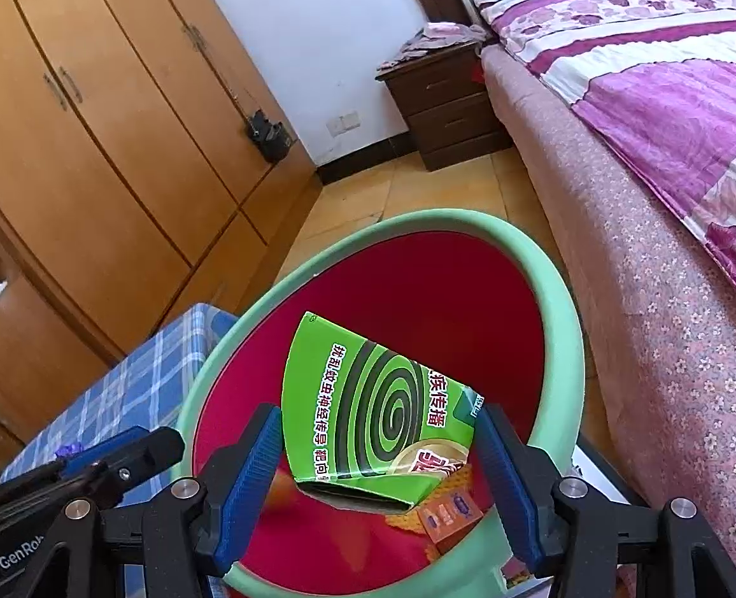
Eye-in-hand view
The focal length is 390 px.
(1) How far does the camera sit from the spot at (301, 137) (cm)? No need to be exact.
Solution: Approx. 208 centimeters.
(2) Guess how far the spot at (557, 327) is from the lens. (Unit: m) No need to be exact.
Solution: Approx. 0.14 meters.
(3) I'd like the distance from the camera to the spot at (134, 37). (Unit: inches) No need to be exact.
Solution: Approx. 41 inches.
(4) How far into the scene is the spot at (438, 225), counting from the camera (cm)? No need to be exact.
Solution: Approx. 24 centimeters.
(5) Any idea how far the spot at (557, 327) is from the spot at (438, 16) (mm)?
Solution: Approx. 1941 millimeters.
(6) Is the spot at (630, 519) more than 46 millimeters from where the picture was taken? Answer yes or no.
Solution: Yes.
